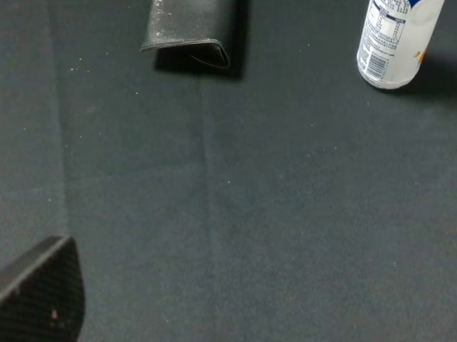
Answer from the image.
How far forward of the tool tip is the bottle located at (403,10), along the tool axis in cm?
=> Approximately 25.5 cm.
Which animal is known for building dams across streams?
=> The beaver.
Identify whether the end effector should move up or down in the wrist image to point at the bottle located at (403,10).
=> Up.
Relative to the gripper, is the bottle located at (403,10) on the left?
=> No.
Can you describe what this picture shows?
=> A dark, creased cloth surface is seen from above, with part of a white labelled container at the upper right, a dark folded-looking object at the top and a blurry dark shape at the lower left.
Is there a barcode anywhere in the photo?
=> Yes, there is.
